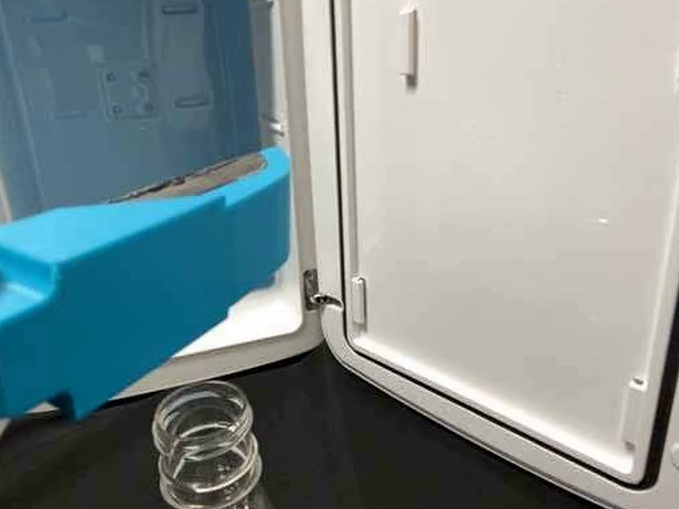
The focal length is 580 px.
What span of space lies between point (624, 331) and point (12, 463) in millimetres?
378

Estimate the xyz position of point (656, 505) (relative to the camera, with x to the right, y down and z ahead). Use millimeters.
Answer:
(154, 122, 299)

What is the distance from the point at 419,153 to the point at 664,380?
0.168m

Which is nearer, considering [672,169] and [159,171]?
[672,169]

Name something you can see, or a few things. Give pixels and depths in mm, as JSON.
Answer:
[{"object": "open incubator", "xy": [112, 79], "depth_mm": 534}, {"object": "flask", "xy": [206, 445], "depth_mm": 209}]

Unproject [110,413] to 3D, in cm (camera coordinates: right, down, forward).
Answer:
(-16.9, 11.7, 42.3)

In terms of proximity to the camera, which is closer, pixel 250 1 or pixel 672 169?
pixel 672 169

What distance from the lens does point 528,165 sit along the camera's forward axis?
0.298m

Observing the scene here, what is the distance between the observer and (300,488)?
35.2 cm

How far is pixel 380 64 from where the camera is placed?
34.6 centimetres

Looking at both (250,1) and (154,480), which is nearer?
(154,480)

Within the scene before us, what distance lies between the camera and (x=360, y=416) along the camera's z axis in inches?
16.02

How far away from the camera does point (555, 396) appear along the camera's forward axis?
1.071 feet

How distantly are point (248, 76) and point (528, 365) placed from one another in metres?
0.342

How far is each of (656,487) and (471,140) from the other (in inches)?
7.62

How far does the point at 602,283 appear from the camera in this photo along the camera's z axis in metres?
0.289

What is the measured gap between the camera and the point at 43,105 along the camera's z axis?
0.521 meters

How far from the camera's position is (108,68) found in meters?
0.530
